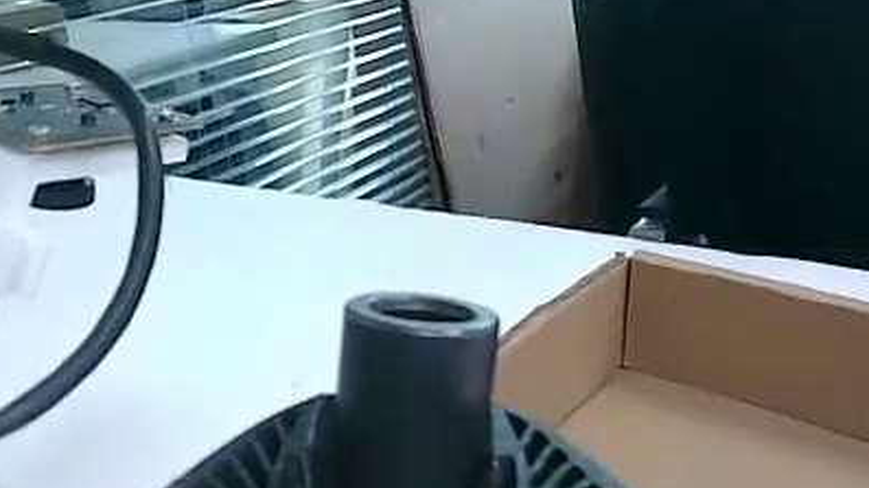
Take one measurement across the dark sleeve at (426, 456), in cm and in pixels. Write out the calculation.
Actual size: about 2.0 cm
Opposite edges: (332, 450), (494, 461)
Size in pixels = sqrt((494 - 332)^2 + (461 - 450)^2) = 162 px
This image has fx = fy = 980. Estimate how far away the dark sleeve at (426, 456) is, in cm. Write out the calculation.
Depth = focal length * actual size / size in pixels = 980 * 2.0 / 162 = 12.1 cm
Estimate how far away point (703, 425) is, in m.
0.306
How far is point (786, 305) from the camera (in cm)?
28.9
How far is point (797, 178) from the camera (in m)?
0.638
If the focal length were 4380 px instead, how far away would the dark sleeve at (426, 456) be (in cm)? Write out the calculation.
Depth = focal length * actual size / size in pixels = 4380 * 2.0 / 162 = 54.1 cm
